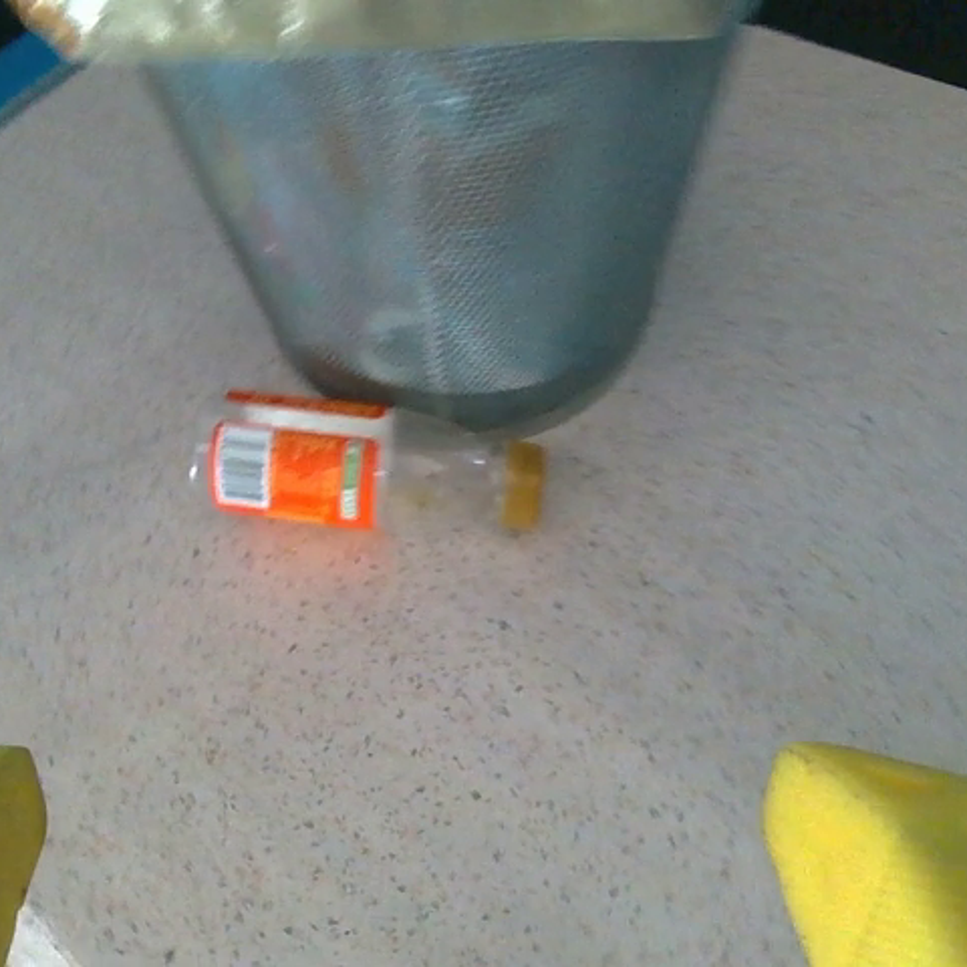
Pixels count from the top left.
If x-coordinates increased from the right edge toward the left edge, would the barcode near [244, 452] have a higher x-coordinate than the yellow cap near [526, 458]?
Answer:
Yes.
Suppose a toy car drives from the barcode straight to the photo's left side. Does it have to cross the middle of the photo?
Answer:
No.
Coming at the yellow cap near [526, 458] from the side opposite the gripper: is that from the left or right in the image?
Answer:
Right.
